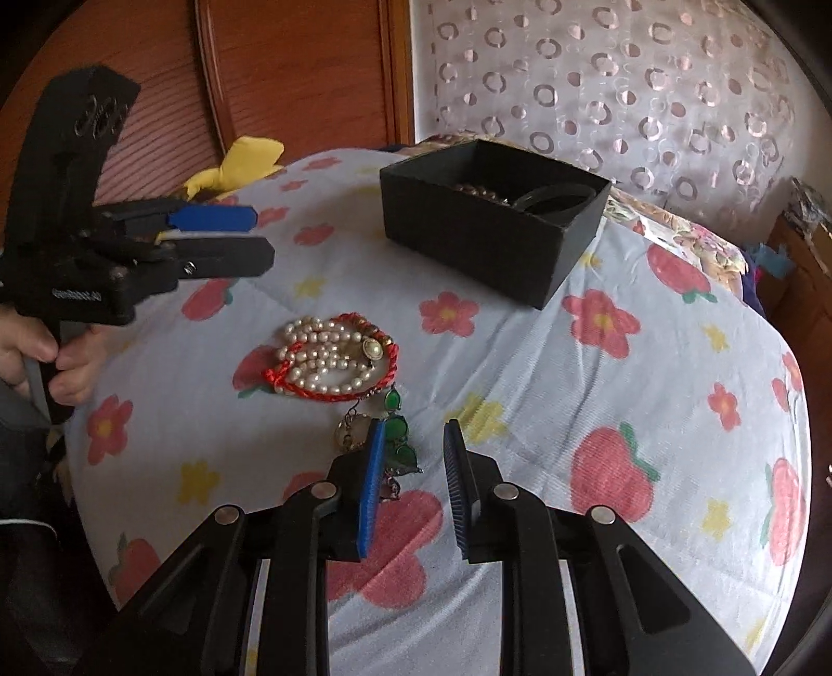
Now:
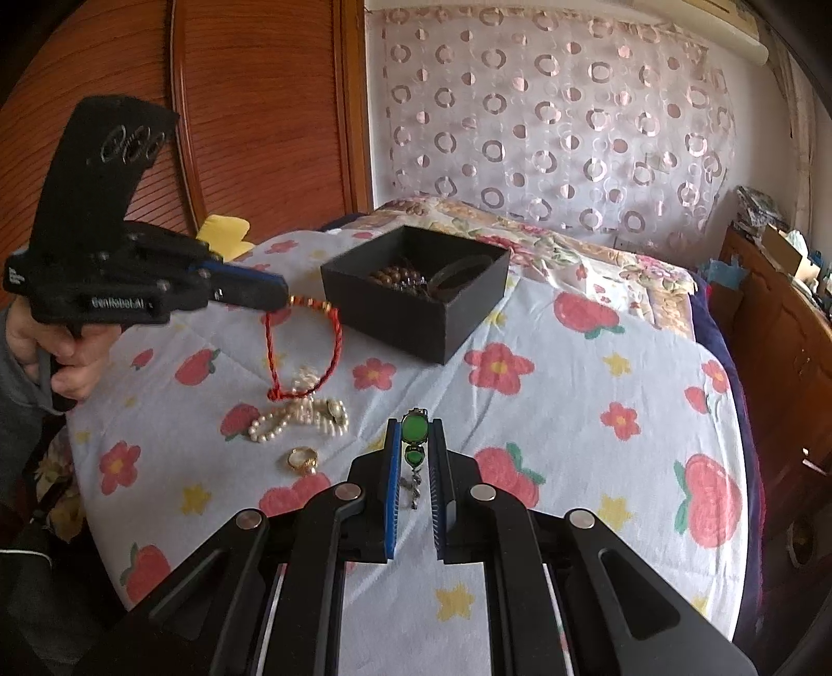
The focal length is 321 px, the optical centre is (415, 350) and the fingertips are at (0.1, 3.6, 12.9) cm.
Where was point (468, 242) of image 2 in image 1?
[558, 165]
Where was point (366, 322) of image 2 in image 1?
[439, 244]
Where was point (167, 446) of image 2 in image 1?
[165, 401]
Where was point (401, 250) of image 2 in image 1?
[474, 167]
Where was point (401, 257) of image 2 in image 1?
[474, 175]
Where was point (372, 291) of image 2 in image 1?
[453, 203]
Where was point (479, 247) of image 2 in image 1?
[572, 173]
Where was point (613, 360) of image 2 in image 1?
[713, 332]
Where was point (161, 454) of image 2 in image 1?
[157, 413]
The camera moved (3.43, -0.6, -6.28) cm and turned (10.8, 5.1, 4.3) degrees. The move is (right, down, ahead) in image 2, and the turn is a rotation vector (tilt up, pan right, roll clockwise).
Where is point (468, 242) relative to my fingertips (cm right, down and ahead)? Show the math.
In image 1: (558, 165)
Lens distortion: too large to triangulate
Estimated depth ≈ 30.6 cm
Right of the camera ≈ 5.3 cm
Down from the camera ≈ -10.9 cm
Offset = (right, down, depth) − fingertips = (5.3, -10.9, 30.6) − (0.1, 3.6, 12.9) = (5.2, -14.5, 17.7) cm
Between the fingers? no
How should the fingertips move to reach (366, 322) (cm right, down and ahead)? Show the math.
In image 1: (439, 244)
Lens distortion: small
Corrected for the turn = (439, 244) rotated by (-10.8, -5.1, -4.3) degrees = (404, 308)
Parallax in x = 404 − 366 = 38 px
Pixels from centre = 404 − 415 = -11 px
Depth = (focal length × move right − pixels from centre × move ahead) ÷ parallax = (321 × 3.43 − (-11) × (-6.28)) ÷ 38 = (1101.03 − 69.08) ÷ 38 = 1031.95 ÷ 38 = 27.2 cm
Right of the camera = (x − centre x) × depth ÷ focal length = (366 − 415) × 27.2 ÷ 321 = -4.2 cm
Down from the camera = (y − centre y) × depth ÷ focal length = (322 − 350) × 27.2 ÷ 321 = -2.4 cm
Offset = (right, down, depth) − fingertips = (-4.2, -2.4, 27.2) − (0.1, 3.6, 12.9) = (-4.3, -6.0, 14.3) cm
Between the fingers? no
